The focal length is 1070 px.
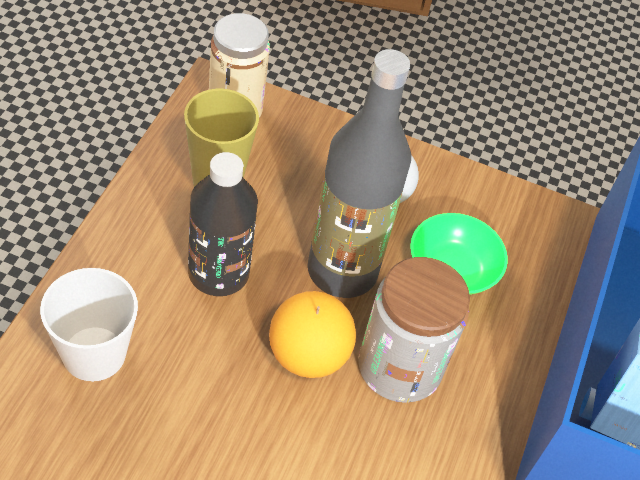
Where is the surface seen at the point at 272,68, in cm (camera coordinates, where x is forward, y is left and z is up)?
(251.9, 11.2, 40.4)

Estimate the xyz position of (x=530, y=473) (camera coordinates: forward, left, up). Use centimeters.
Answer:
(93.0, -18.3, -20.3)

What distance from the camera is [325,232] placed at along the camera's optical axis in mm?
1039

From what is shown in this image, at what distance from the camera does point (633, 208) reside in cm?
117.5

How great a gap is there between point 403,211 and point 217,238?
25.9cm

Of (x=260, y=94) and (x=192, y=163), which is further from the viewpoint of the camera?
(x=260, y=94)

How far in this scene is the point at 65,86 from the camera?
2.41 meters

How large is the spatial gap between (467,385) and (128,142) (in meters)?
1.44

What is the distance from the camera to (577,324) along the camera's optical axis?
1.00m

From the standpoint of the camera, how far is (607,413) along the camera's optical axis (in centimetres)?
94.4

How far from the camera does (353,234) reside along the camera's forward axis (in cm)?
101.8

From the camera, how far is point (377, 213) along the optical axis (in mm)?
994

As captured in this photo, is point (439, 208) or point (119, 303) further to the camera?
point (439, 208)

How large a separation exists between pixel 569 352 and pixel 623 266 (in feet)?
0.75

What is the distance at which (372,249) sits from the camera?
3.424 ft

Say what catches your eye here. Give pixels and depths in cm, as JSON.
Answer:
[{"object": "jar", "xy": [413, 329], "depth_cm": 93.7}]

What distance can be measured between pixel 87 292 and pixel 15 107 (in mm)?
1458

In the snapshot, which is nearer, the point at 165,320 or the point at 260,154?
the point at 165,320
